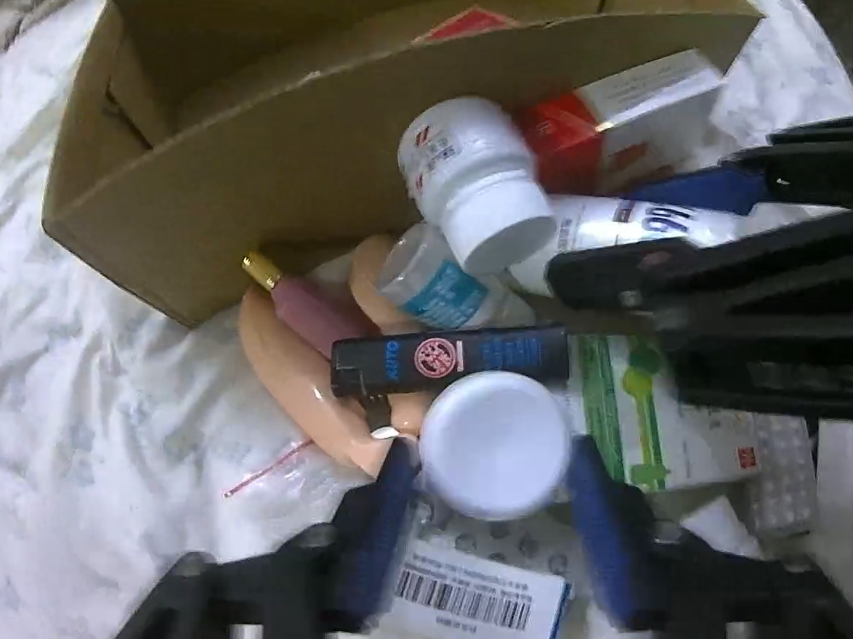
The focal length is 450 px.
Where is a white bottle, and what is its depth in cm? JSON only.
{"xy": [463, 159], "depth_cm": 12.2}
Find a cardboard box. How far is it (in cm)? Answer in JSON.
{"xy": [250, 83], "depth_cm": 22.2}
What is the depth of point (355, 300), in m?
0.162
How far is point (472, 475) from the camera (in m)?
0.105
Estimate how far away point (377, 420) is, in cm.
14.7
